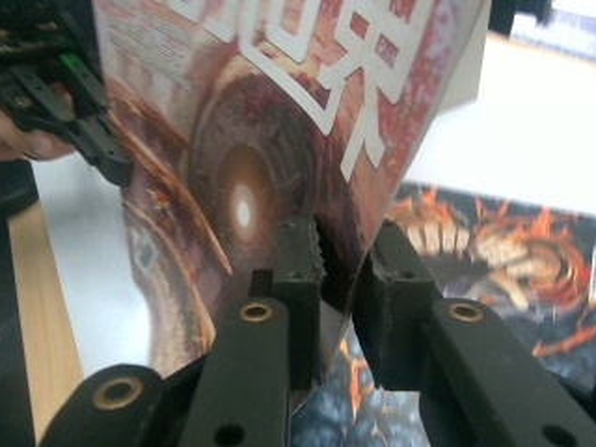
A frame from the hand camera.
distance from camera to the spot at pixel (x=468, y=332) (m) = 0.065
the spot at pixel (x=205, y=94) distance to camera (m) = 0.153
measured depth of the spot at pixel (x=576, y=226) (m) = 0.240
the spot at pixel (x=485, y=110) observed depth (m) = 0.373
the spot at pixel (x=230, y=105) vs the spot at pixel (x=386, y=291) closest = spot at pixel (x=386, y=291)
